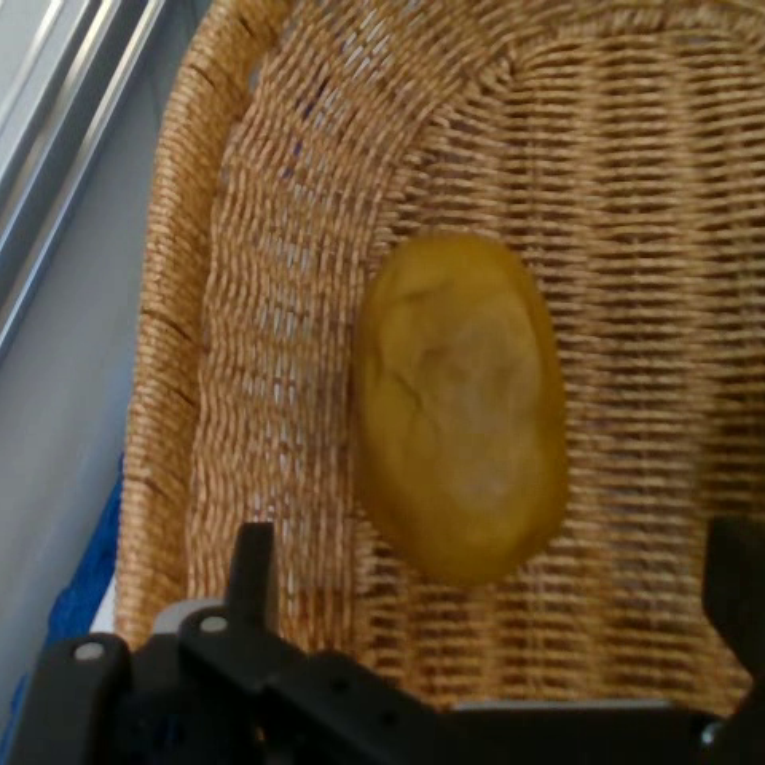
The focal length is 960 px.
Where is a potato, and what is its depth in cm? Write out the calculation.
Location: (459, 399)
Opposite edges: (449, 232), (467, 587)
Apparent span = sqrt((467 - 449)**2 + (587 - 232)**2) = 355 px
Actual span ~ 9.1 cm
Depth = focal length * actual span / apparent span = 960 * 9.1 / 355 = 24.6 cm
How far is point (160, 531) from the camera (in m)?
0.24
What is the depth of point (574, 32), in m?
0.31
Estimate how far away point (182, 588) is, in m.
0.25
